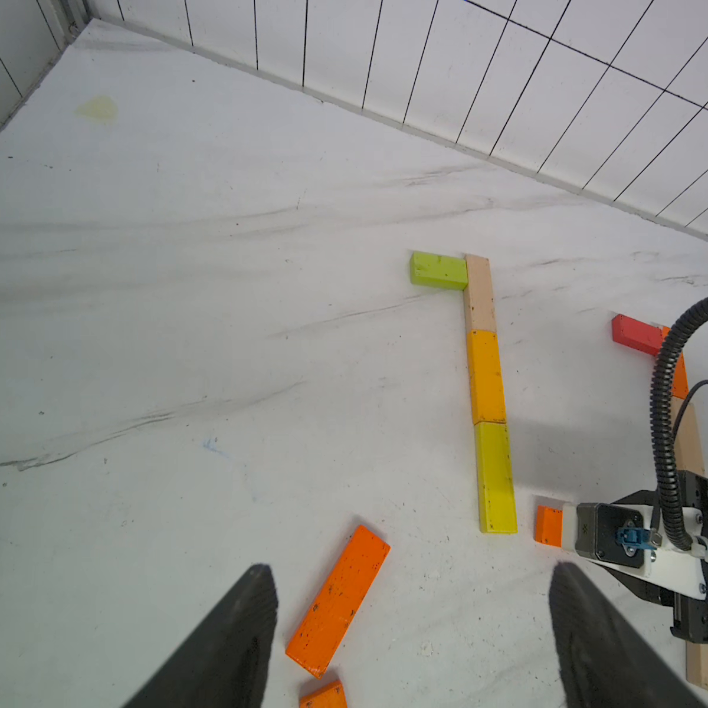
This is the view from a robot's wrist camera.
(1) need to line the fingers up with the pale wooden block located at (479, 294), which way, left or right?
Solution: Right
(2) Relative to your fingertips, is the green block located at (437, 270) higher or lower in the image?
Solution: Higher
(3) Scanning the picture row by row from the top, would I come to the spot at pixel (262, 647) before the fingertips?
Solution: No
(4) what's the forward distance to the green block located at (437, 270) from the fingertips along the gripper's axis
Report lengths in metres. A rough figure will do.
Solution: 0.35 m
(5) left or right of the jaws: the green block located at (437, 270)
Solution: Right
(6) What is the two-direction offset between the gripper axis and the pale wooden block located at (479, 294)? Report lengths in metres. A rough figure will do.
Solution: Right 0.08 m / down 0.05 m
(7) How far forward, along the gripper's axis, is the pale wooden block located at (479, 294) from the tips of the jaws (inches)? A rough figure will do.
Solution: 13 in
